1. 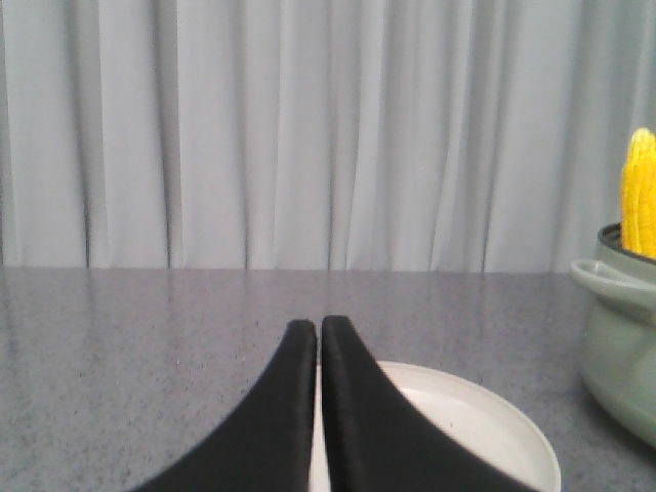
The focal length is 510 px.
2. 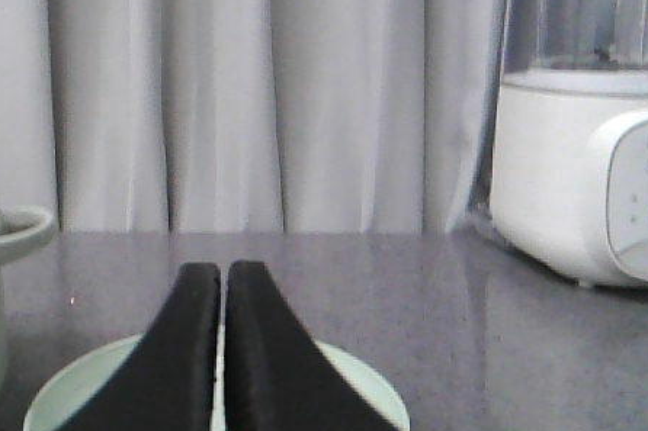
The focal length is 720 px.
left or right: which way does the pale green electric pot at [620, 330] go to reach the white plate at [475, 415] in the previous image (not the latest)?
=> Left.
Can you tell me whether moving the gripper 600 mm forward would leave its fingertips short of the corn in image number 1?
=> No.
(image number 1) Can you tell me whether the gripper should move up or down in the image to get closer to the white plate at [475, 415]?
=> Down.
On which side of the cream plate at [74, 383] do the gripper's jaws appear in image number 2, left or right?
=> Right.
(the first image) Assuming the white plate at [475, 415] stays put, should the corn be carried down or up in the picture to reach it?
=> Down.
